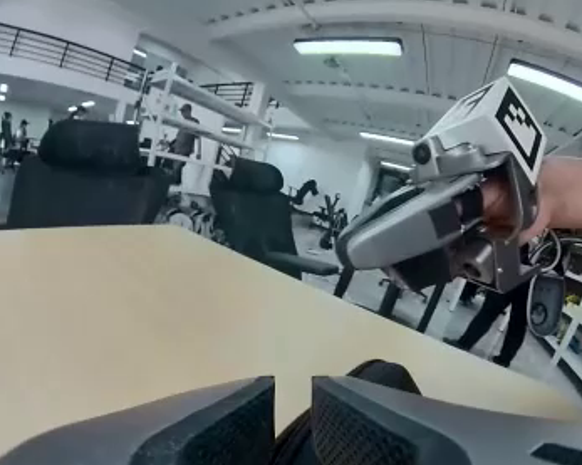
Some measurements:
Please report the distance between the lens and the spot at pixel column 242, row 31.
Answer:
8.4 feet
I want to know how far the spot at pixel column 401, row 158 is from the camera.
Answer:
15.1 feet
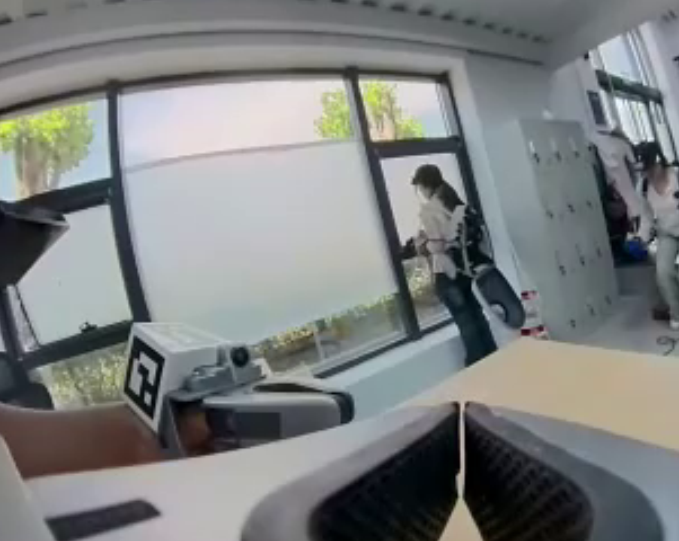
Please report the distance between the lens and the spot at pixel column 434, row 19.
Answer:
7.3 feet
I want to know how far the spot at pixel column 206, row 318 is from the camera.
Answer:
7.3 feet
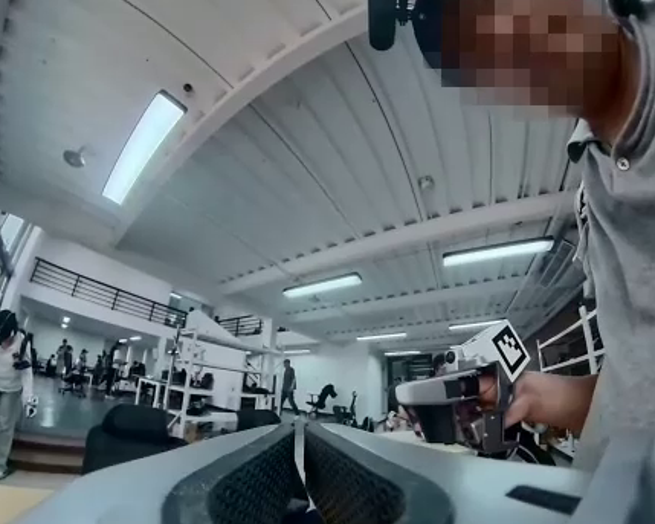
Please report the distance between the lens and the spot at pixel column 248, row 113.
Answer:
4.9 feet
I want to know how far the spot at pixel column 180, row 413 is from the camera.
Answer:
6.9 feet
